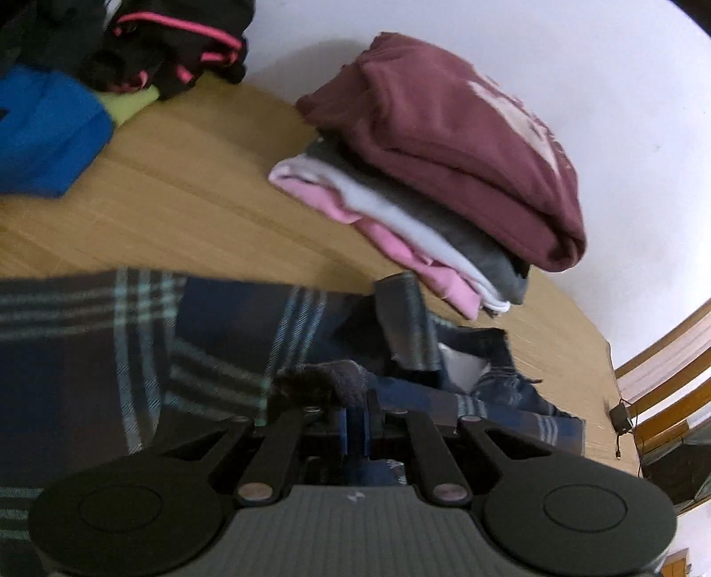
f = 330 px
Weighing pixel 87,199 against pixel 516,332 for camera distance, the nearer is pixel 87,199.
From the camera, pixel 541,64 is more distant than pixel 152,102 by 3.8 in.
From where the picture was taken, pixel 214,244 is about 9.3 in away.
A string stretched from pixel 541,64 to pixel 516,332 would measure 18.2 in.
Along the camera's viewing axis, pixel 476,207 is 11.6 in out.
